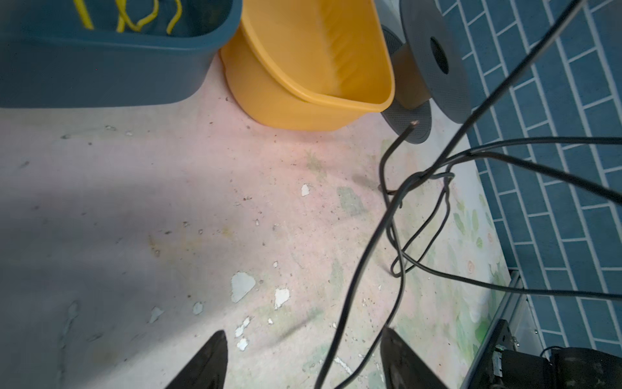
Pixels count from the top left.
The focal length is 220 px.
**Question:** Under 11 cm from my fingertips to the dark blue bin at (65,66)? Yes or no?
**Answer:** No.

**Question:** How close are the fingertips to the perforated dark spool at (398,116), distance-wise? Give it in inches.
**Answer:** 13.9 in.

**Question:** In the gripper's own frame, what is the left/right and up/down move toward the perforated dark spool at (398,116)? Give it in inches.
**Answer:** Right 6.2 in; up 2.3 in.

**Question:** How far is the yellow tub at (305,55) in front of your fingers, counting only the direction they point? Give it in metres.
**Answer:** 0.235 m.

